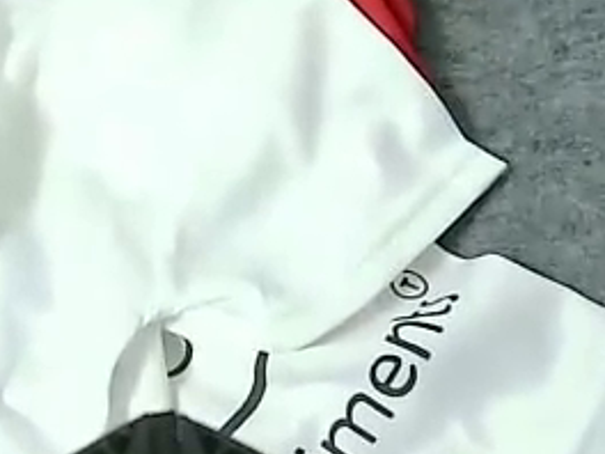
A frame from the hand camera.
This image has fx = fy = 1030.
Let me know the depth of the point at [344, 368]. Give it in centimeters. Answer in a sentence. The distance between the lens and the point at [344, 368] is 28.7 centimetres.
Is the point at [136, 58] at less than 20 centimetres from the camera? no
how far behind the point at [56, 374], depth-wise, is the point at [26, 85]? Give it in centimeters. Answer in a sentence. In this image, the point at [26, 85] is behind the point at [56, 374] by roughly 6.3 centimetres.
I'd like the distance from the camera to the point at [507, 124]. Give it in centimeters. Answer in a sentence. From where the picture was taken, the point at [507, 124] is about 34.9 centimetres away.
